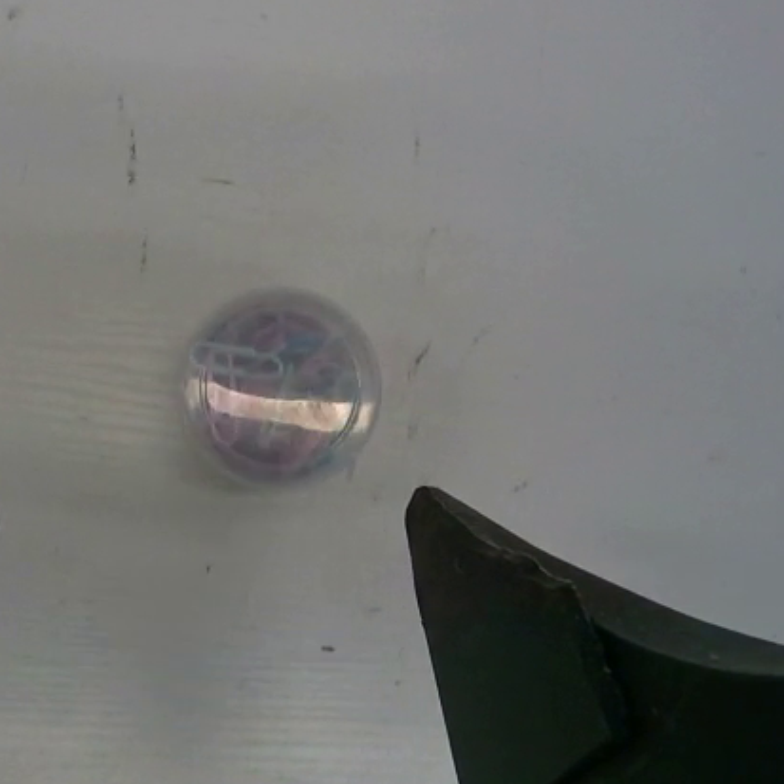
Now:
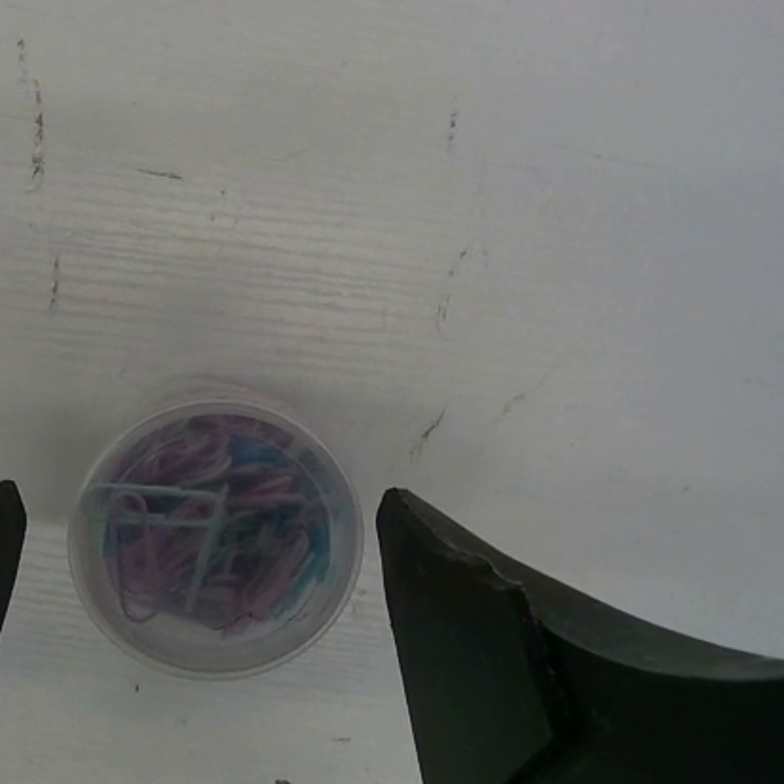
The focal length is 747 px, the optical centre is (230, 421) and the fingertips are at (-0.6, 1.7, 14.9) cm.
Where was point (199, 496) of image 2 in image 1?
[267, 356]
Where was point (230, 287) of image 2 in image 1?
[270, 259]
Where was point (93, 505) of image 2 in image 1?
[193, 359]
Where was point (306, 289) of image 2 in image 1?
[324, 259]
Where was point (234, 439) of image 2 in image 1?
[288, 333]
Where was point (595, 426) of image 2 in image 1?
[541, 353]
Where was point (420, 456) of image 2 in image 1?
[415, 377]
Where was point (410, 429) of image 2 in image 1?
[406, 358]
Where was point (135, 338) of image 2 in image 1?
[203, 295]
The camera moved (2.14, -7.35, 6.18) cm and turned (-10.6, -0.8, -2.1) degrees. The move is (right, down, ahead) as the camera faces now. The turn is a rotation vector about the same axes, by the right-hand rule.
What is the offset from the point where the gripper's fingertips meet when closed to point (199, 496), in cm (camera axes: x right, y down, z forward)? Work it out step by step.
In image 1: (267, 356)
Lens distortion: small
Corrected for the turn = (267, 356) rotated by (10.6, 0.8, 2.1) degrees = (284, 214)
Parallax in y = 214 - 496 = -282 px
Pixels from centre = 214 - 421 = -207 px
Depth = (focal length * move down - pixels from centre * move ahead) / parallax = (747 * (-7.35) - (-207) * 6.18) / (-282) = (-5490.45 - (-1279.26)) / (-282) = -4211.19 / (-282) = 14.9 cm
Right of the camera = (x - centre x) * depth / focal length = (199 - 230) * 14.9 / 747 = -0.6 cm
Down from the camera = (y - centre y) * depth / focal length = (496 - 421) * 14.9 / 747 = 1.5 cm
From the fingertips = (right, down, depth) - fingertips = (-0.6, 1.5, 14.9) - (-0.6, 1.7, 14.9) = (0.0, -0.2, 0.0) cm
Would the fingertips close on that exact spot? yes
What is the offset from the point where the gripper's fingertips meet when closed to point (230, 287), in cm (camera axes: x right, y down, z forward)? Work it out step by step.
In image 1: (270, 259)
Lens distortion: small
Corrected for the turn = (270, 259) rotated by (10.6, 0.8, 2.1) degrees = (292, 108)
Parallax in y = 108 - 287 = -179 px
Pixels from centre = 108 - 421 = -313 px
Depth = (focal length * move down - pixels from centre * move ahead) / parallax = (747 * (-7.35) - (-313) * 6.18) / (-179) = (-5490.45 - (-1934.34)) / (-179) = -3556.11 / (-179) = 19.9 cm
Right of the camera = (x - centre x) * depth / focal length = (230 - 230) * 19.9 / 747 = 0.0 cm
Down from the camera = (y - centre y) * depth / focal length = (287 - 421) * 19.9 / 747 = -3.6 cm
From the fingertips = (right, down, depth) - fingertips = (0.0, -3.6, 19.9) - (-0.6, 1.7, 14.9) = (0.6, -5.3, 5.0) cm
Would the fingertips close on that exact spot? no
